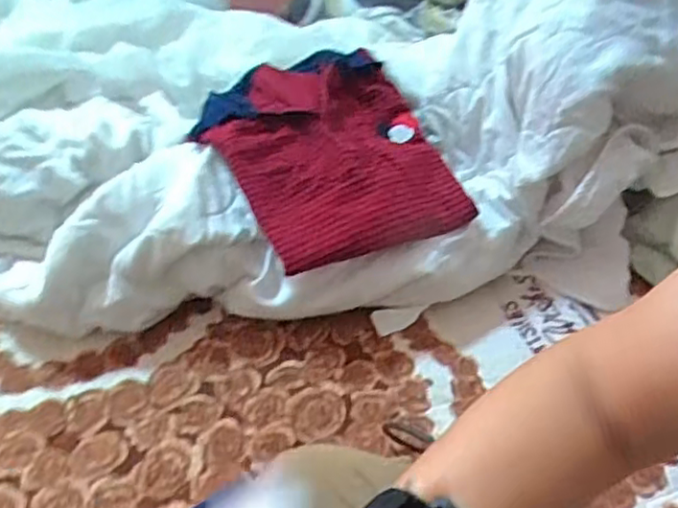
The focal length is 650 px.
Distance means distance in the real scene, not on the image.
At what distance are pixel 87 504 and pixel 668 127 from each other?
2.216 ft

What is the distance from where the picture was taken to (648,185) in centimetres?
72.2

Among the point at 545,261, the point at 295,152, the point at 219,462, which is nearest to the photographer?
the point at 219,462

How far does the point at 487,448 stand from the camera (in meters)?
0.346

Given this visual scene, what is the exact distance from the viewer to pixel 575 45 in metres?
0.627

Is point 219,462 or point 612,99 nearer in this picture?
point 219,462

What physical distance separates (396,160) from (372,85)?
0.102 metres

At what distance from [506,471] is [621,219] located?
0.479 meters

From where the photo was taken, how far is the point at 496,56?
2.274ft

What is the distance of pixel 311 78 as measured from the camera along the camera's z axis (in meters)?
0.718

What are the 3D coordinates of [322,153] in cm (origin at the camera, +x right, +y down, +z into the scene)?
(-1.6, -9.7, 62.5)

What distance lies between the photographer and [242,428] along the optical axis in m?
0.587

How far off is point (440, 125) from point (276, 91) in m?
0.187

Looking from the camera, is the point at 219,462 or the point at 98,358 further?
the point at 98,358

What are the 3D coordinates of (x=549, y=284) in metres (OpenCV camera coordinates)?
(0.243, 0.035, 0.744)

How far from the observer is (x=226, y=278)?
25.36 inches

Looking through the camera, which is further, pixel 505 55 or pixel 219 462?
pixel 505 55

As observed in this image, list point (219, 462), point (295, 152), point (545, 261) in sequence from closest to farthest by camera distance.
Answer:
1. point (219, 462)
2. point (295, 152)
3. point (545, 261)

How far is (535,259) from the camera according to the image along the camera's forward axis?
0.722 metres

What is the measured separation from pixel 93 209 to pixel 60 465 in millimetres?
225

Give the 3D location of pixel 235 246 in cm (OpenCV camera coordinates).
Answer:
(-10.0, -0.7, 62.2)

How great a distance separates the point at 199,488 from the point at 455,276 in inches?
12.73

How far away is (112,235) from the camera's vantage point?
2.011 ft
